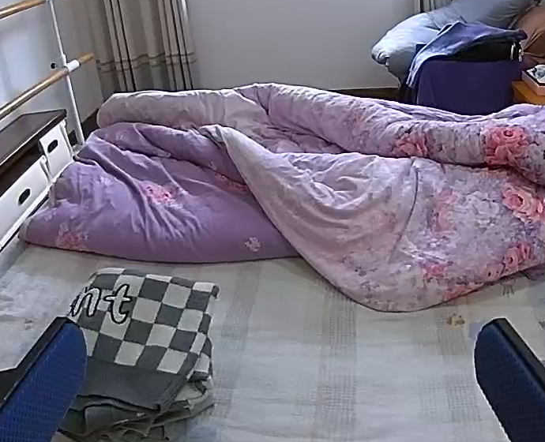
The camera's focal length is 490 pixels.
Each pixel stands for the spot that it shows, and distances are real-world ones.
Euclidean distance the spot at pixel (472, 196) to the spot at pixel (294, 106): 2.5 feet
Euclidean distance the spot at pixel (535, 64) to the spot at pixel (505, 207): 5.4 feet
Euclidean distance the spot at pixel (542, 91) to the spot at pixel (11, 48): 9.9 feet
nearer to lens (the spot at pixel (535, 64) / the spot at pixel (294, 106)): The spot at pixel (294, 106)
